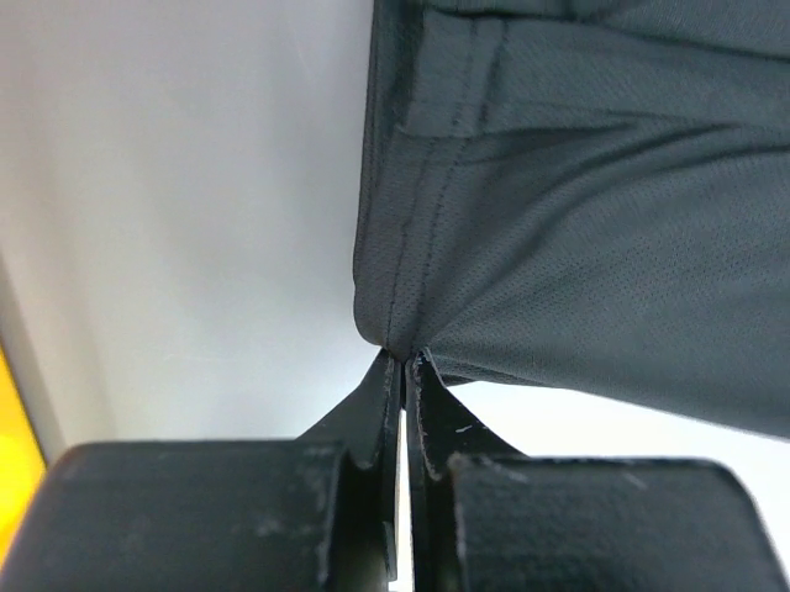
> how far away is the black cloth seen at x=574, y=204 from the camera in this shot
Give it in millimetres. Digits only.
119
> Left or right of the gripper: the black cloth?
right
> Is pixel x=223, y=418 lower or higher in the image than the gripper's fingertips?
lower
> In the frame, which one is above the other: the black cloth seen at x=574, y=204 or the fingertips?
the black cloth seen at x=574, y=204
